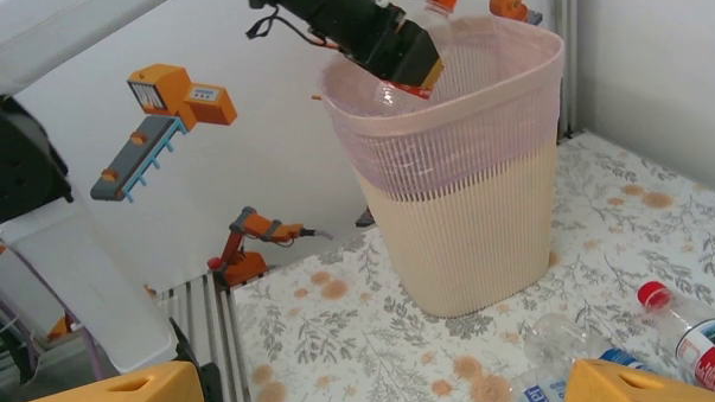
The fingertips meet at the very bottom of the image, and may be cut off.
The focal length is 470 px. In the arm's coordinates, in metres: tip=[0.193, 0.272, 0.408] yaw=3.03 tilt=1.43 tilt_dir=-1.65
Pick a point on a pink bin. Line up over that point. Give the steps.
Pink bin: pixel (463, 166)
Where the gripper would land: below the picture
Error right in the picture ≈ 0.046 m
Error up in the picture ≈ 0.336 m
Picture right, in the arm's axes = (cos(yaw), sin(yaw)) = (cos(3.03), sin(3.03)) = (-0.994, 0.111)
Picture up, in the arm's axes = (-sin(yaw), cos(yaw)) = (-0.111, -0.994)
Move = error right × picture right + error up × picture up = 0.046 × (-0.994, 0.111) + 0.336 × (-0.111, -0.994) = (-0.083, -0.329) m
New position = tip + move = (0.193, 0.272) + (-0.083, -0.329) = (0.110, -0.057) m
Length of the move = √((-0.083)² + (-0.329)²) = 0.339 m
Already lined up (within 0.02 m)? 0.339 ≥ 0.02, so no
